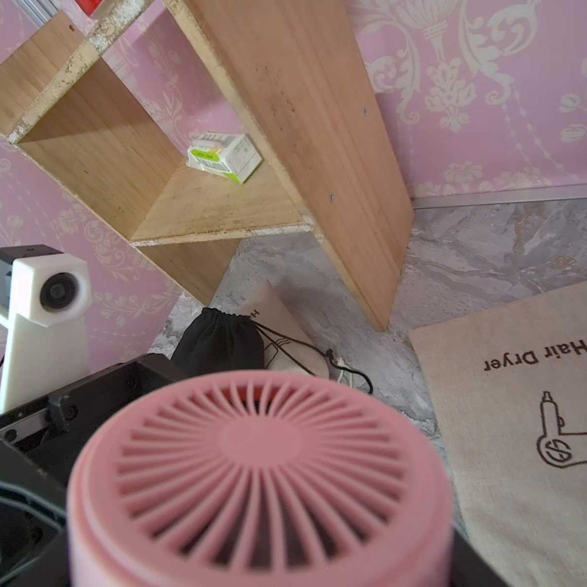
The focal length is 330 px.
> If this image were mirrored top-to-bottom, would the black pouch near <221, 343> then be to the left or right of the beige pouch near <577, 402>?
Left
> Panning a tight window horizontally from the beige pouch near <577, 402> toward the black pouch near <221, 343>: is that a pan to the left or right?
Left
